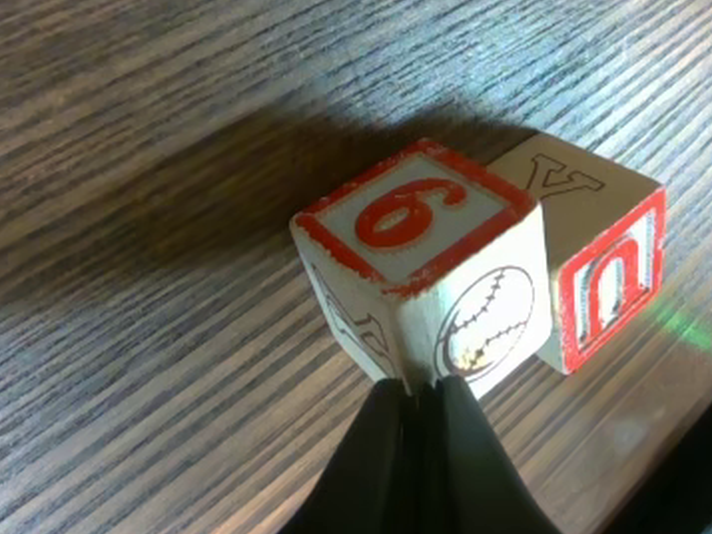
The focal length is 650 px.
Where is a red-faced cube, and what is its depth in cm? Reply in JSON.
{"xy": [419, 240], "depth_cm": 9.2}
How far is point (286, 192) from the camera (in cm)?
10.1
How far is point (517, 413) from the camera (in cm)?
18.0
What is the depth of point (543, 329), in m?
0.108
